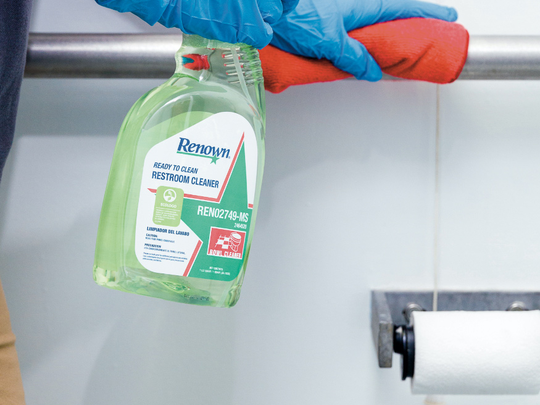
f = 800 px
(1) What's the camera depth reading for the hanging white string at (435, 233)? Answer in a sentence.
Solution: The hanging white string at (435, 233) lies at roughly 69.1 centimetres from the camera.
(2) Measure the straight-line distance from the toilet paper roll at (478, 352) to the toilet paper holder at (410, 301). Answer in a sentence.
Solution: Taking depth into account, the toilet paper roll at (478, 352) and the toilet paper holder at (410, 301) are 9.0 centimetres apart.
